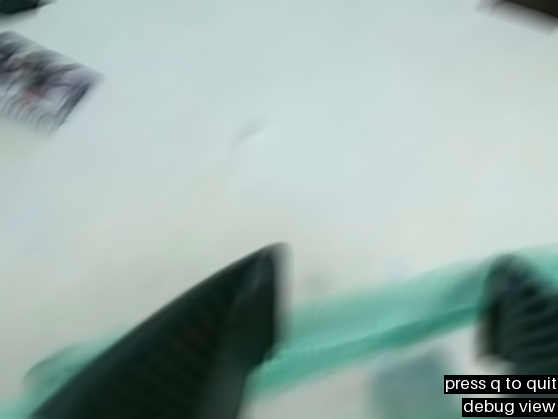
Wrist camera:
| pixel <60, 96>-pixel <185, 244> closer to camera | Pixel <185, 244> |
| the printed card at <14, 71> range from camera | 48.7 cm |
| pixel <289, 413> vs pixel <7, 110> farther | Pixel <7, 110> |
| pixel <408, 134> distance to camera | 43.6 cm |
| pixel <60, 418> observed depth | 9.0 cm |
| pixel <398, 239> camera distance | 38.9 cm |
